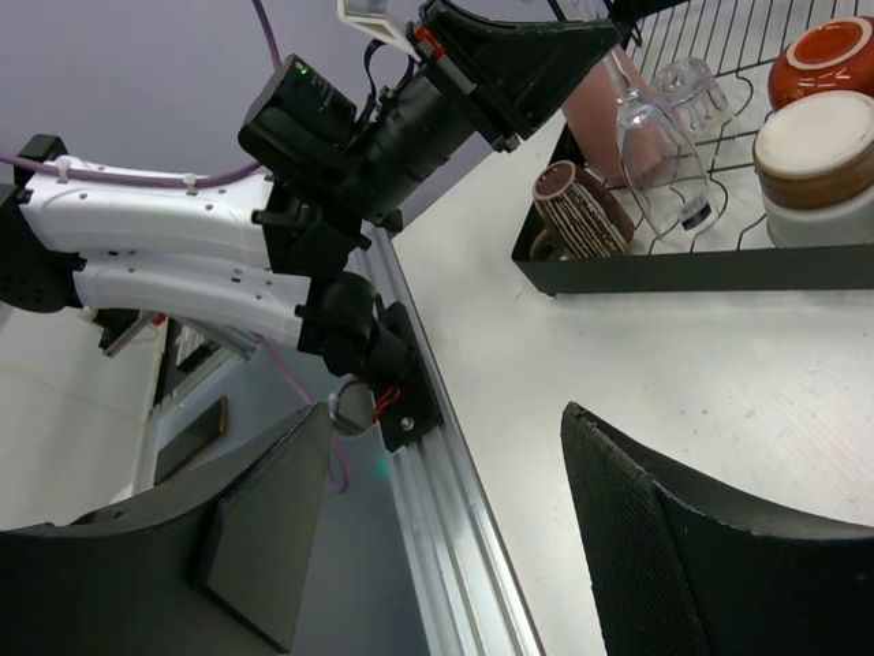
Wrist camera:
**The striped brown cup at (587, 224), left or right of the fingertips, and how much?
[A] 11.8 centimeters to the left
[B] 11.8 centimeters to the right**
B

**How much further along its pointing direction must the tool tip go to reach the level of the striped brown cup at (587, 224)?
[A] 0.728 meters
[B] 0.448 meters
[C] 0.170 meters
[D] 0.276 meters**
D

